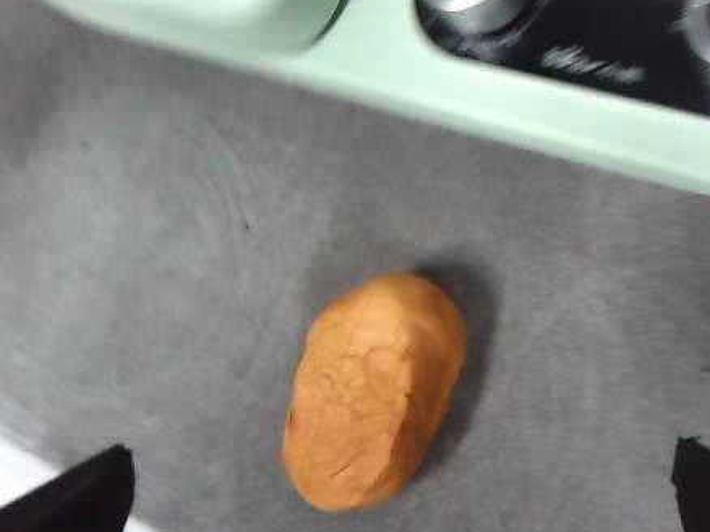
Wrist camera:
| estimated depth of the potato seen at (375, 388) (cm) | 24.9 |
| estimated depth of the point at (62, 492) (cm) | 10.5 |
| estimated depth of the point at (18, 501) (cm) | 10.3 |
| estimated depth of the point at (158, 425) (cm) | 34.0 |
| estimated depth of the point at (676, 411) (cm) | 24.7 |
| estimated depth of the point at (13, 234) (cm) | 39.8 |
